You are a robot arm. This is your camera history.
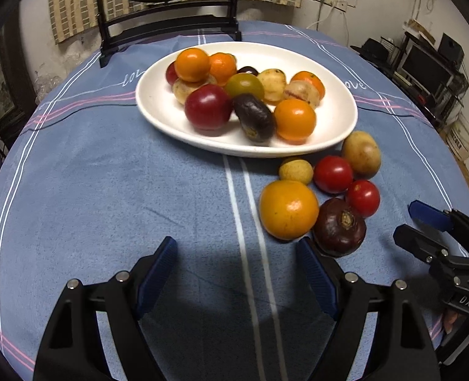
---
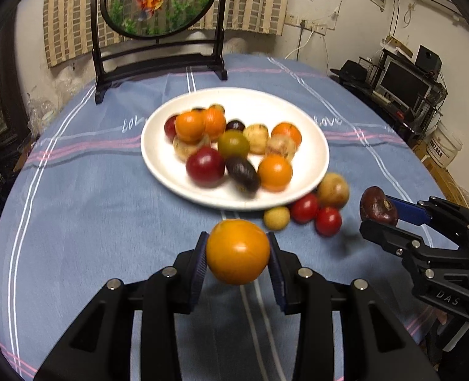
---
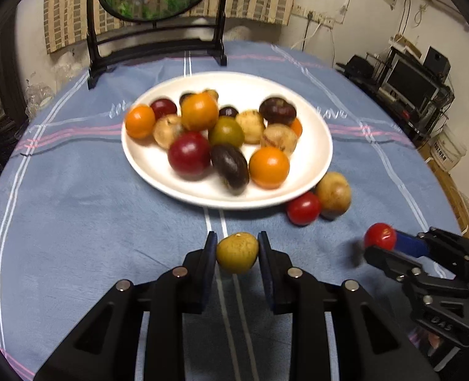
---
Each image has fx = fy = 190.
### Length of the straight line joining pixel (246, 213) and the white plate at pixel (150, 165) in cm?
About 10.8cm, straight-line.

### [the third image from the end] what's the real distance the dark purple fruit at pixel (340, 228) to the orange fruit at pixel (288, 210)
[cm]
Approximately 4.2cm.

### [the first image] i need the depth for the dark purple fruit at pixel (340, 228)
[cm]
About 10.9cm.

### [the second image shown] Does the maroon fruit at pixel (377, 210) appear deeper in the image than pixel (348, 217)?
no

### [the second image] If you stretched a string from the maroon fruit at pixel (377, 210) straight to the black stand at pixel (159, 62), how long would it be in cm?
Looks like 55.8cm.

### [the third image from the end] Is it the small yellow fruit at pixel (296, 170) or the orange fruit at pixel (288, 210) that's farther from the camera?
The small yellow fruit lies farther out.

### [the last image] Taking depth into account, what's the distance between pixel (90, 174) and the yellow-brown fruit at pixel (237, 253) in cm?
Best guess: 19.0cm.

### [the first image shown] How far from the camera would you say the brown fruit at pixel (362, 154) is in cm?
Looks like 12.9cm.

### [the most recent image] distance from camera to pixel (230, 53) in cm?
45.0cm.

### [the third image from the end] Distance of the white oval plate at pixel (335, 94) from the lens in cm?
Maybe 19.7cm.

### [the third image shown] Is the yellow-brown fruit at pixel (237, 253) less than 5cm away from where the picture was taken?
no

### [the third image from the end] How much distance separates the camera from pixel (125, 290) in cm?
About 6.3cm from the camera.

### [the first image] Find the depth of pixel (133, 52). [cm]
It's roughly 30.8cm from the lens.

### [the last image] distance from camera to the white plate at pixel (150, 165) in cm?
About 17.9cm.

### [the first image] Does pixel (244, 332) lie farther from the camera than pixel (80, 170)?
no

